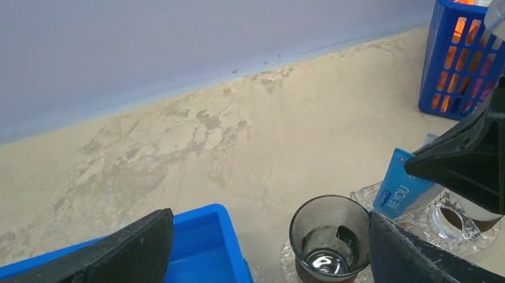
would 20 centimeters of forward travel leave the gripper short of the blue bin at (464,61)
yes
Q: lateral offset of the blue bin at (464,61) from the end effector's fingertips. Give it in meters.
I need to move sideways to line up with the blue bin at (464,61), and the move is 0.242 meters to the right.
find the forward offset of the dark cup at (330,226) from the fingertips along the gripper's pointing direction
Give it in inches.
The remaining forward travel before the fingers are even with the dark cup at (330,226) is 4.9 inches.
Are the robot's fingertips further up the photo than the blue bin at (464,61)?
No.
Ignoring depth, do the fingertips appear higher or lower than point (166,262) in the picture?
In the picture, the fingertips appear higher than point (166,262).
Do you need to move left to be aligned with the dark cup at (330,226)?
no
